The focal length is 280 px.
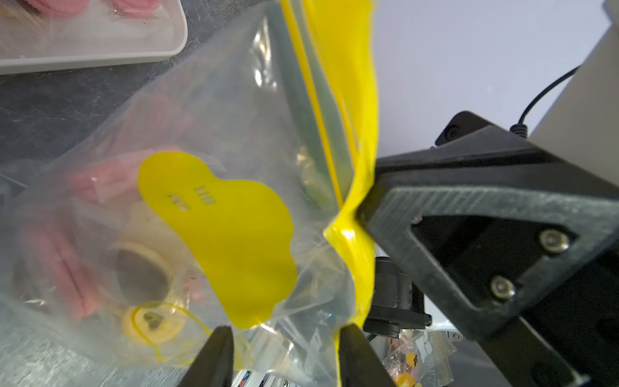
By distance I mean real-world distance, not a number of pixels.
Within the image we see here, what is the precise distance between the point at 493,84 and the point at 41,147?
62.7cm

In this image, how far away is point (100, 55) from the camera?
0.525 feet

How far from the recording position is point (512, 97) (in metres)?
0.521

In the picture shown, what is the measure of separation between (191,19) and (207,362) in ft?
0.907

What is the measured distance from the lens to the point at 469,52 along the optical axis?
0.513m

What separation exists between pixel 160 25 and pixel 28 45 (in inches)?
3.74

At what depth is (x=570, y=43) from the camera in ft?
1.532

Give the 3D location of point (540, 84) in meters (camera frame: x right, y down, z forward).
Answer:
(0.381, -0.171, 0.501)

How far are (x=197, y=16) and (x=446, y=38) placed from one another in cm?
44.6

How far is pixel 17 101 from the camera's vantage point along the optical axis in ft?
0.452

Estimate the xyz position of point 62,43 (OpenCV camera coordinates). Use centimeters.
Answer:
(-14.8, -8.4, 14.8)

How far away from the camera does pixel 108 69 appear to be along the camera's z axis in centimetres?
18.1

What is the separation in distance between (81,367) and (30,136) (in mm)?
134

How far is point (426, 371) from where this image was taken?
749 millimetres

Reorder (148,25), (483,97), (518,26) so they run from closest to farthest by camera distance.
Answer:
1. (148,25)
2. (518,26)
3. (483,97)

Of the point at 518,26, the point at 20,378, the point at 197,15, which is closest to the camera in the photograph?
the point at 20,378

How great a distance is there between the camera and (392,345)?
2.182ft

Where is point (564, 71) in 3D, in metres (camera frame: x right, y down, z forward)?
(0.403, -0.184, 0.483)

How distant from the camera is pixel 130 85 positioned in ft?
0.636

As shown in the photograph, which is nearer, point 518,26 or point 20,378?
point 20,378

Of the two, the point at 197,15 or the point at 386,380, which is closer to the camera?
the point at 386,380

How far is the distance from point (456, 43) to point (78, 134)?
0.576 m

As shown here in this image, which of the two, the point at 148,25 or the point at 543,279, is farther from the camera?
the point at 148,25
